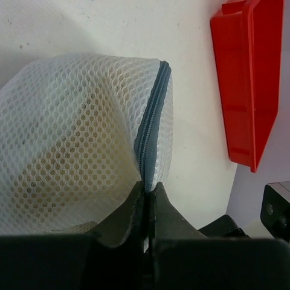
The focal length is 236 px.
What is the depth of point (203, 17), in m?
0.42
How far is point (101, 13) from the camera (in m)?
0.24
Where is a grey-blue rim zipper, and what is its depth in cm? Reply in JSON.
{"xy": [150, 121], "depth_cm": 13.5}
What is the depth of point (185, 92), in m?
0.41
